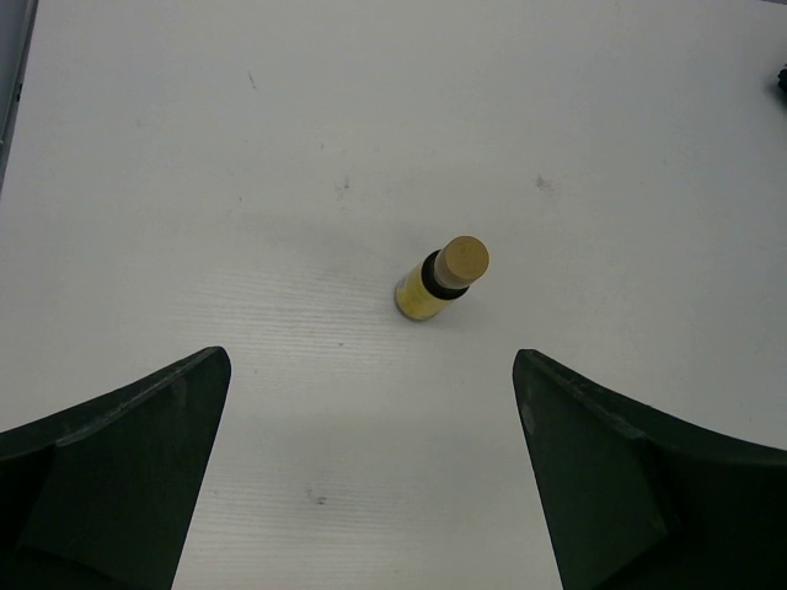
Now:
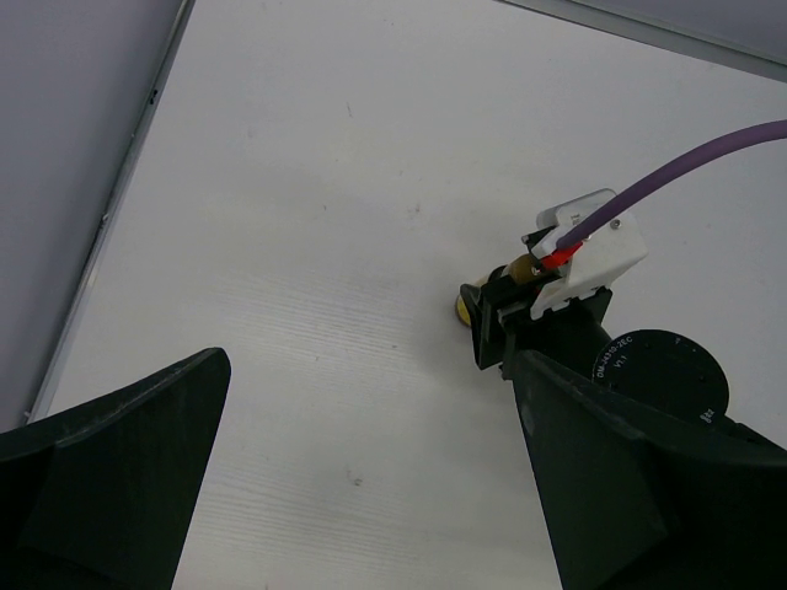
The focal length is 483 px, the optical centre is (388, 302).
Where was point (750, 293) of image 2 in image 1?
[715, 226]
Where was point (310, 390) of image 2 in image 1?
[253, 408]
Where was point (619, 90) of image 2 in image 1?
[552, 21]
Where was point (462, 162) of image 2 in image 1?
[389, 125]
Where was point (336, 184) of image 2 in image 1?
[249, 170]
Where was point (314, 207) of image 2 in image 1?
[227, 199]
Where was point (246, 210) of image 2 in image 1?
[148, 215]
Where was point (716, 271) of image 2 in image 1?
[678, 207]
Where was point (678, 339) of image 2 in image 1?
moved
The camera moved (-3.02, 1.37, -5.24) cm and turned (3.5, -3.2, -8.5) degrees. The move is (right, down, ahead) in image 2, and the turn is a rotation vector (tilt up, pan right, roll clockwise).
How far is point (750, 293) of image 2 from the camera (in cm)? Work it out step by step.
In image 1: (715, 226)
Lens distortion: small
Without the rotation = (715, 226) rotated by (-3.5, 3.2, 8.5) degrees = (760, 306)
Shift in y = 306 − 293 = 13 px
Pixels from centre = 306 − 302 = 4 px
Depth = (focal length × move down − pixels from centre × move ahead) / shift = (483 × 1.37 − 4 × (-5.24)) / 13 = (661.71 − (-20.96)) / 13 = 682.67 / 13 = 52.5 cm
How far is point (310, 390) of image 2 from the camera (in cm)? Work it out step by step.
In image 1: (253, 408)
Lens distortion: small
Without the rotation = (253, 408) rotated by (-3.5, 3.2, 8.5) degrees = (264, 418)
Shift in x = 264 − 310 = -46 px
Pixels from centre = 264 − 388 = -124 px
Depth = (focal length × move right − pixels from centre × move ahead) / shift = (483 × (-3.02) − (-124) × (-5.24)) / (-46) = (-1458.66 − 649.76) / (-46) = -2108.42 / (-46) = 45.8 cm
